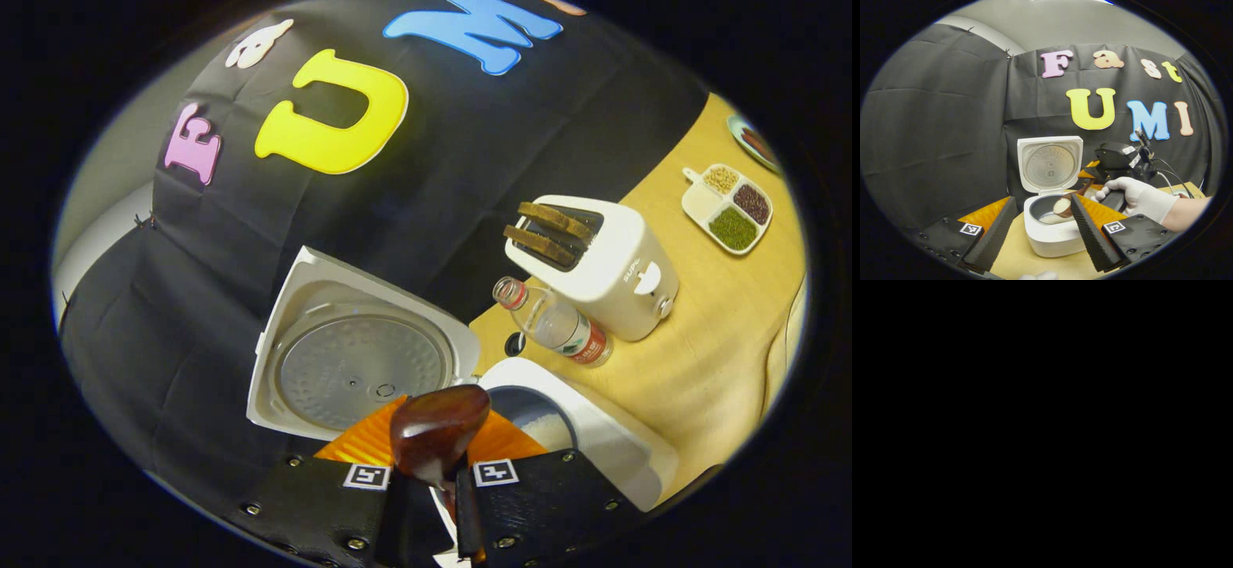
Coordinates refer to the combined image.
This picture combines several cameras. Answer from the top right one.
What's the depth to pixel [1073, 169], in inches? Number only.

20.1

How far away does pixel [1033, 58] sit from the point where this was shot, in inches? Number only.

36.9

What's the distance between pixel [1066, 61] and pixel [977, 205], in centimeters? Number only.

145.9

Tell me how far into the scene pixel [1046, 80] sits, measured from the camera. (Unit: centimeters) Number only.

90.6

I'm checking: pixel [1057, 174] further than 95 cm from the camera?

No.

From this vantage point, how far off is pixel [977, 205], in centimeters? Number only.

64.2

